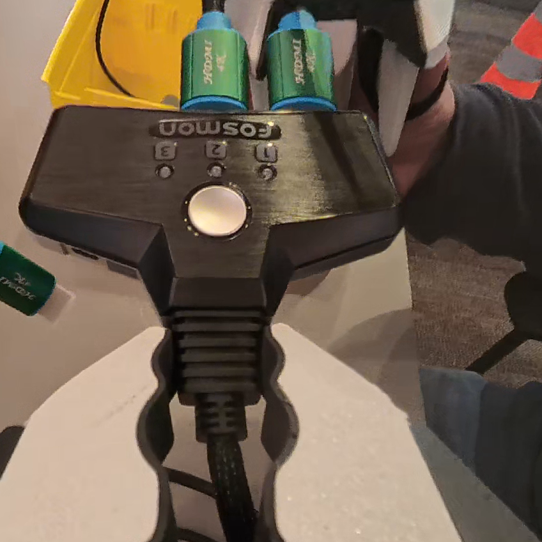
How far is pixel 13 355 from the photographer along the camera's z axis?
1.243ft

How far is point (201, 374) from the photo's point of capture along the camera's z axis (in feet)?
0.386

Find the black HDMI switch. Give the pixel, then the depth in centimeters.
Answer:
[209, 186], 13.4 centimeters

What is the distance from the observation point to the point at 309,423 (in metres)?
0.090

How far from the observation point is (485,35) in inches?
102.56

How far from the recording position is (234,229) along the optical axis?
0.129m

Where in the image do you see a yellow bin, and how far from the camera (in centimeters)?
(130, 27), 60.6 centimeters

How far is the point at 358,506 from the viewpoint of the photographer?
7.3cm
